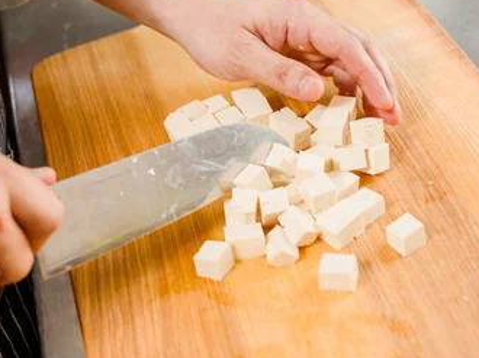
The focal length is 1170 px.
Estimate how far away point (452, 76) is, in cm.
87.3
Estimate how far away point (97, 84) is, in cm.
94.6
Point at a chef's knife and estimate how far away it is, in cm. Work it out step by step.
Pixel: (148, 193)
Edges: (38, 254), (273, 132)
Span in the image = √((273 - 38)² + (254 - 132)²) = 265 px
Physical span ≈ 18.0 cm
Depth = focal length · physical span / span in the image = 1170 · 18.0 / 265 = 79.5 cm
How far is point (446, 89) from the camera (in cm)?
86.4
